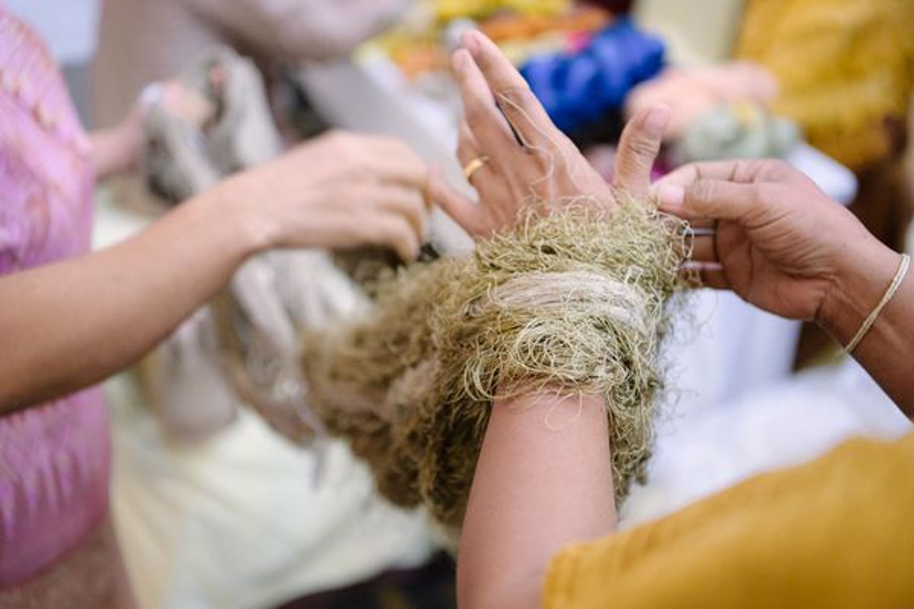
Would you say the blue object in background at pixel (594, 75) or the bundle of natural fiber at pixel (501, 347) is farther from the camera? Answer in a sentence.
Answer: Seen from the camera, of the blue object in background at pixel (594, 75) and the bundle of natural fiber at pixel (501, 347) the further one is the blue object in background.
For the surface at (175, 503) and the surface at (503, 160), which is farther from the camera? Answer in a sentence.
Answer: Comparing how far the surface at (175, 503) and the surface at (503, 160) are from the camera, the farther is the surface at (175, 503).
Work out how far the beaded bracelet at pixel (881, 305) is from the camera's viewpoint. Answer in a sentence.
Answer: The distance from the camera to the beaded bracelet at pixel (881, 305) is 72.6 centimetres.
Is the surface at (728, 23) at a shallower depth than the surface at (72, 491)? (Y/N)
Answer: N
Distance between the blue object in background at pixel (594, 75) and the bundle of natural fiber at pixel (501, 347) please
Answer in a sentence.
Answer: A straight line from the blue object in background at pixel (594, 75) to the bundle of natural fiber at pixel (501, 347) would be 75.3 centimetres long.
